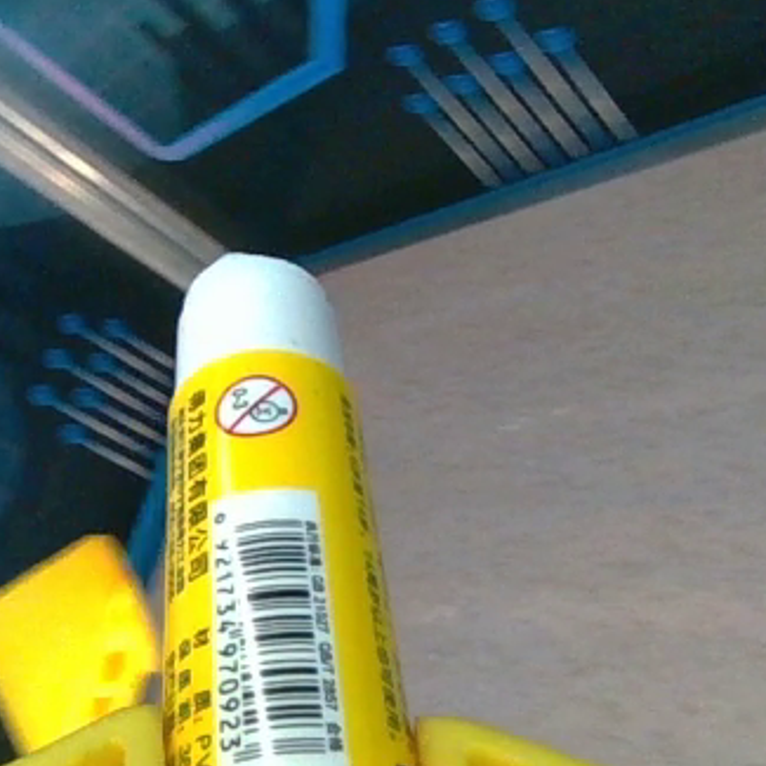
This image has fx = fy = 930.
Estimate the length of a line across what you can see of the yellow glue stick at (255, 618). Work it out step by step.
True size ~ 2.2 cm
Edge pixels: (169, 620), (388, 616)
Size in pixels = sqrt((388 - 169)**2 + (620 - 616)**2) = 219 px
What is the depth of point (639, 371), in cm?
51.5
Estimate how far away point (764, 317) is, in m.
0.472
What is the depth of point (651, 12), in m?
0.536
